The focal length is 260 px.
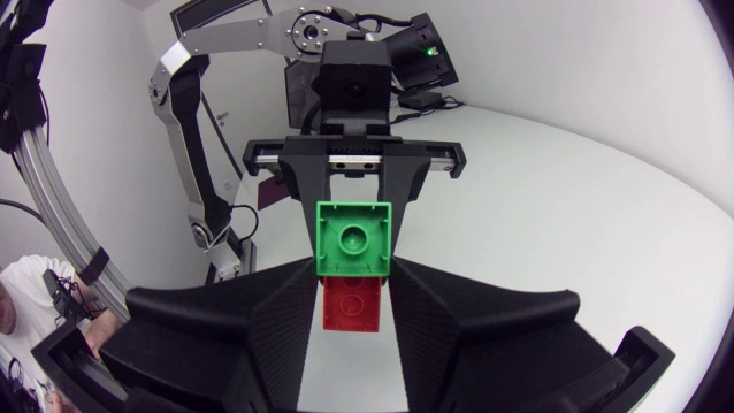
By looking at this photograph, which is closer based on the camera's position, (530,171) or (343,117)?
(343,117)

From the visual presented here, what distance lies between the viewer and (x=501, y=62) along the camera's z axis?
0.68m

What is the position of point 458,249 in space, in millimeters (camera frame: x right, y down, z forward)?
(143, 67, 389)

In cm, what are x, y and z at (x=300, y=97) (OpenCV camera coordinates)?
(-35.2, -58.4, 128.5)

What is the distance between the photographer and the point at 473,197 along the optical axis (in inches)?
18.98

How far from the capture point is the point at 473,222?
1.399 ft

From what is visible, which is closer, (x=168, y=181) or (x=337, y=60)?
(x=337, y=60)

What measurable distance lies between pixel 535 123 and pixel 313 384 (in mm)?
837

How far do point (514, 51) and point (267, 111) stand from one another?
2.56m

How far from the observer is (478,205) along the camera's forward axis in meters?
0.46

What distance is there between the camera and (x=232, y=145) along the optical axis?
262.0 centimetres

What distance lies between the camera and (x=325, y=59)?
134 mm

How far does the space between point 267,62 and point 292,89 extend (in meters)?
1.45

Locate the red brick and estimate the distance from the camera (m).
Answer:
[351, 301], 0.121 m

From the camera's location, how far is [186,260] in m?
1.58

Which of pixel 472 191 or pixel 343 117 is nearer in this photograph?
pixel 343 117

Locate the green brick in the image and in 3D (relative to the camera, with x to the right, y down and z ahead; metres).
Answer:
[352, 239], at (-0.006, 0.015, 0.117)

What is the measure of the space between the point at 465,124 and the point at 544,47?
382 millimetres

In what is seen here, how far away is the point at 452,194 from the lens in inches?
20.10
